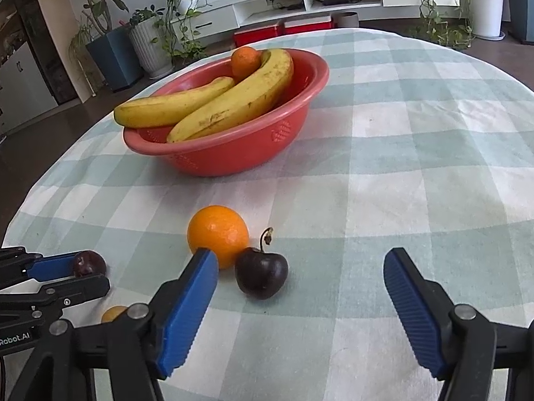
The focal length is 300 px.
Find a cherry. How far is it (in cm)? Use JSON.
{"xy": [261, 272], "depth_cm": 15.2}
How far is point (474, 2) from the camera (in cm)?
145.1
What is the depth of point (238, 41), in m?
2.064
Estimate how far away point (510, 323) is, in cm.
11.2
